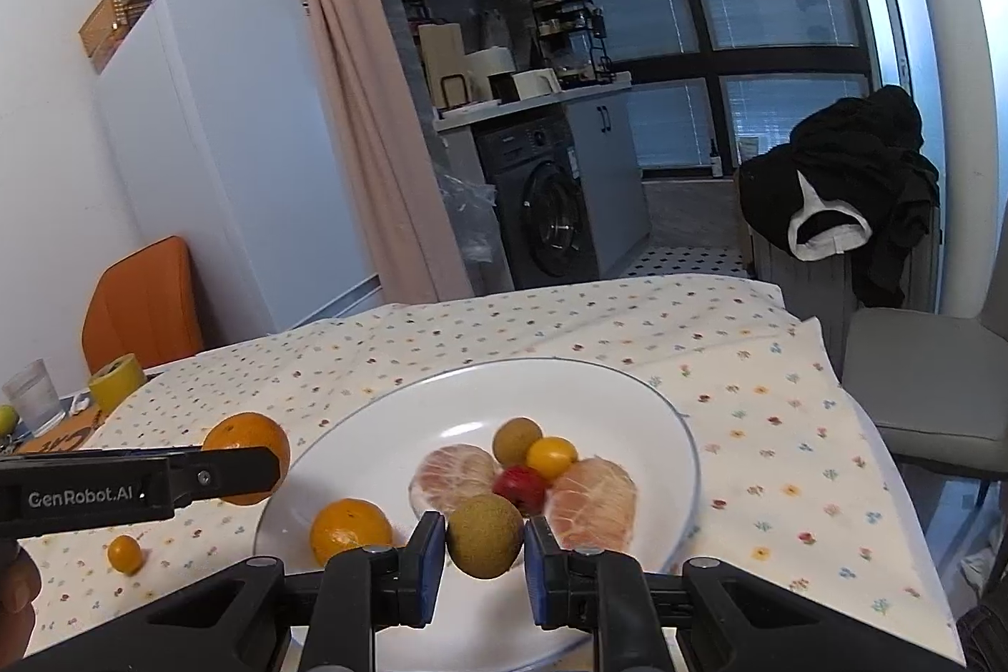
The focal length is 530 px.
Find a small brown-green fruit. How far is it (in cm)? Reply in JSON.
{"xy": [485, 535], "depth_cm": 13.0}
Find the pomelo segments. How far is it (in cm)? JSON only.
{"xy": [592, 500], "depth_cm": 22.2}
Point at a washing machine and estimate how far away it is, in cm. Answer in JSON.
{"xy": [555, 213], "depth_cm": 186.9}
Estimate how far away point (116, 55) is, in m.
0.856
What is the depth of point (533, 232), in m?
1.779
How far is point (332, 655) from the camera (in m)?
0.061
